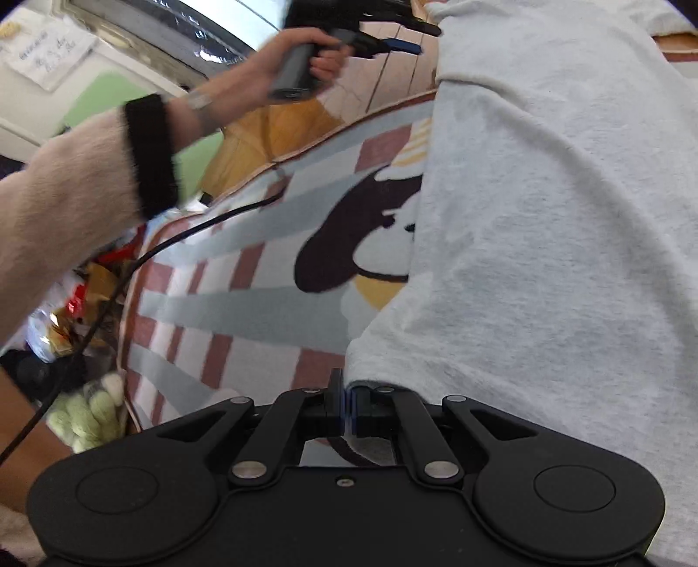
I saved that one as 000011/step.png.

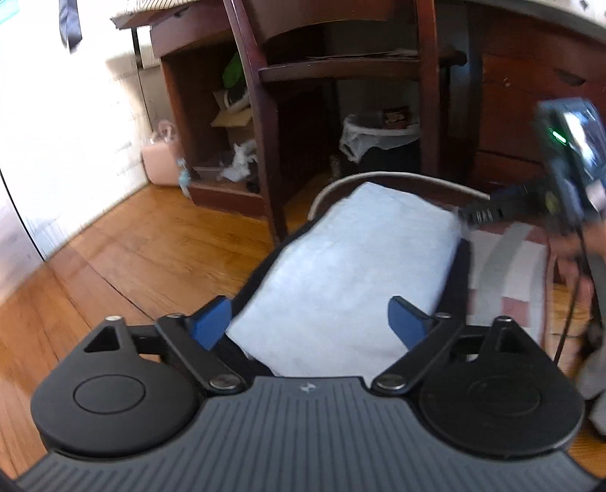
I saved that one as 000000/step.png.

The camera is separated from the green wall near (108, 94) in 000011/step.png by 710 mm.
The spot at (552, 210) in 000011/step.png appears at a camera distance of 170 mm.
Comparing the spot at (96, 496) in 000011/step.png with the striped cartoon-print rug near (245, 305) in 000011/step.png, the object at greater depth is the striped cartoon-print rug near (245, 305) in 000011/step.png.
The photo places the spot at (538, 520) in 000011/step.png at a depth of 39 mm.
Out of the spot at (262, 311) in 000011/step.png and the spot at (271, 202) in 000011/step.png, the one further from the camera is the spot at (271, 202) in 000011/step.png.
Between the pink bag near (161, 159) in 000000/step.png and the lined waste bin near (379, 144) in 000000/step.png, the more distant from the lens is the pink bag.
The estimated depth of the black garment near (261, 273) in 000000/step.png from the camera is 310 mm.
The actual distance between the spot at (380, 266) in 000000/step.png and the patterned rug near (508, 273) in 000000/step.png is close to 391 mm.
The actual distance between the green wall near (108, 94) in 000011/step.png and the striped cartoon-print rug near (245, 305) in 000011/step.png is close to 1020 mm.
